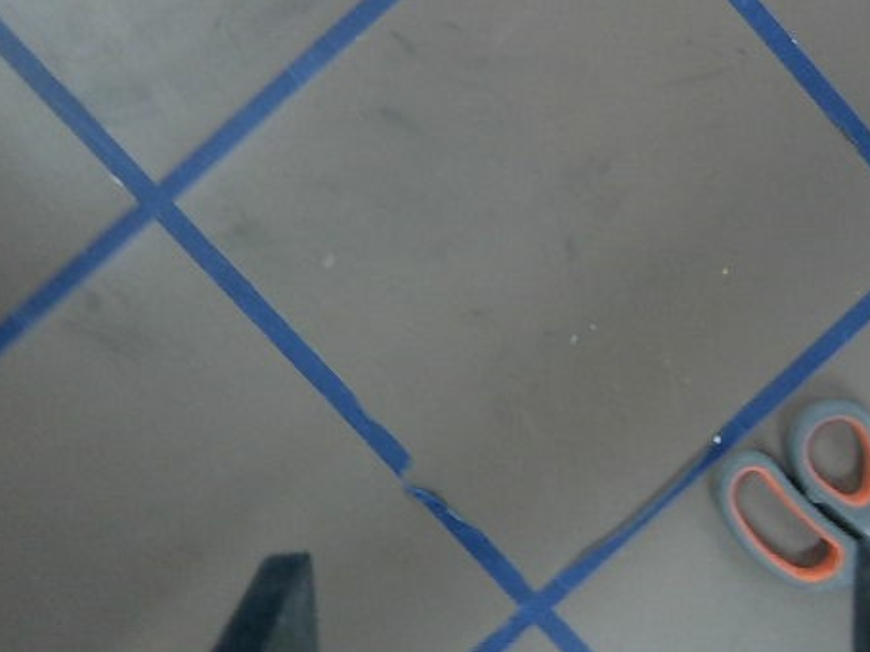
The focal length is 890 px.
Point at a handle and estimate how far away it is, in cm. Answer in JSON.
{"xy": [828, 568], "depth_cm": 38.5}
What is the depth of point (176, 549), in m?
0.373
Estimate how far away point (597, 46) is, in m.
0.371
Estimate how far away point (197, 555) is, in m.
0.374
